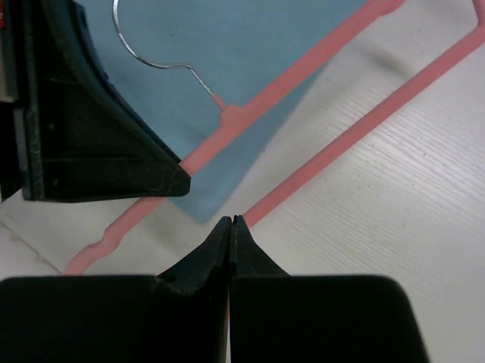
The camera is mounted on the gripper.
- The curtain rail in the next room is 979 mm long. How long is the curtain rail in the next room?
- The curtain rail in the next room is 979 mm long.
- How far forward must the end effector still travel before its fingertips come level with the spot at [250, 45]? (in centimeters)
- 20.6 centimetres in the pointing direction.
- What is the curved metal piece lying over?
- It is lying over a flat blue-grey item.
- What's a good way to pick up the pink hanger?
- Grip it firmly by one of its bars and lift gently so the hook doesn't snag on anything.
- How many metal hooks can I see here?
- One
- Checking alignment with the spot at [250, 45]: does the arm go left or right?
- It's right for the spot at [250, 45].
